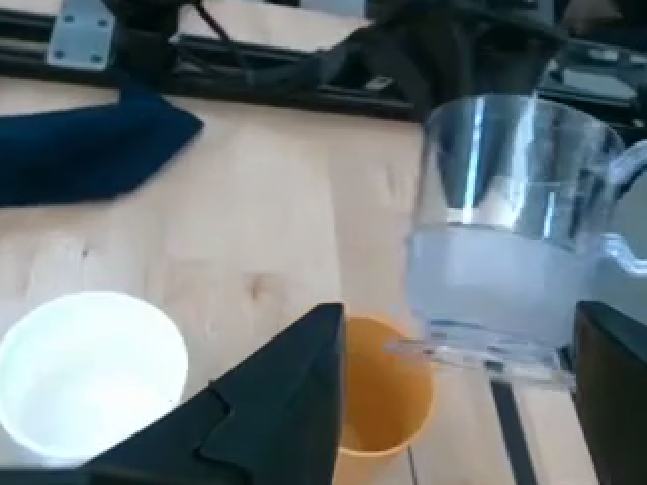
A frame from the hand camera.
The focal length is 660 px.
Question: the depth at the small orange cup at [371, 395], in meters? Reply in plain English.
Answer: The small orange cup at [371, 395] has a depth from the camera of 0.396 m.

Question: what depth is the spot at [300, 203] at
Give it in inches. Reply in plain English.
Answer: The range from the camera to the spot at [300, 203] is 23.9 in.

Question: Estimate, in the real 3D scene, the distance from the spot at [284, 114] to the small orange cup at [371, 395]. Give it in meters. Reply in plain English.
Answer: The actual distance between the spot at [284, 114] and the small orange cup at [371, 395] is close to 0.366 m.

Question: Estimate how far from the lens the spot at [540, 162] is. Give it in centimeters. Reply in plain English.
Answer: The spot at [540, 162] appears at a camera distance of 18.9 cm.

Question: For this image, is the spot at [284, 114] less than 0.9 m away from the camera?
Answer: yep

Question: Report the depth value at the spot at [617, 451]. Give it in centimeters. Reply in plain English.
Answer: The camera sees the spot at [617, 451] at a depth of 8.6 cm.

